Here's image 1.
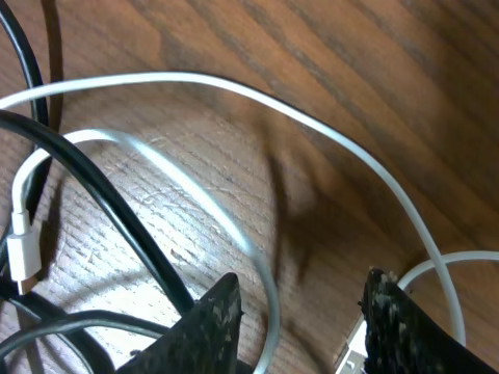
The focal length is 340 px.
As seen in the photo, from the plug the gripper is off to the right.
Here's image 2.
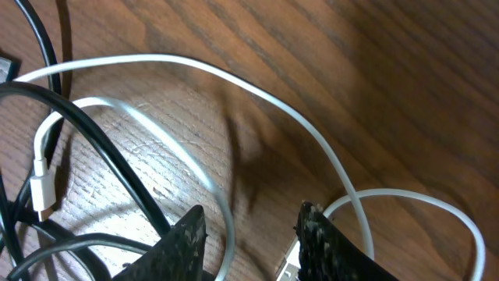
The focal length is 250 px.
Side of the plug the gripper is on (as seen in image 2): right
